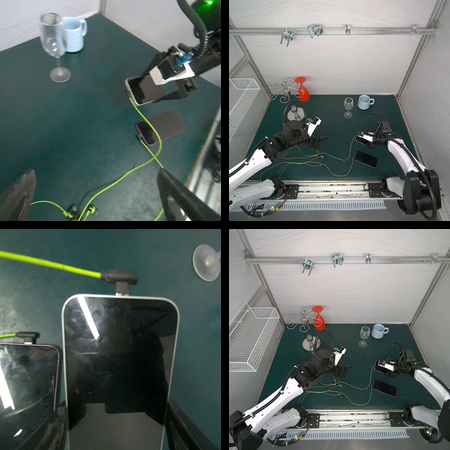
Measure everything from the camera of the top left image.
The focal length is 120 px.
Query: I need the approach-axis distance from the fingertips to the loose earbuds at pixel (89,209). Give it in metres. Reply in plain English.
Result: For the fingertips to be even with the loose earbuds at pixel (89,209), the arm must advance 0.081 m.
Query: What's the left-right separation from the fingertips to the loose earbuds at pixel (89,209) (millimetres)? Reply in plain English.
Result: Lining my fingers up with the loose earbuds at pixel (89,209) takes a sideways move of 13 mm left.
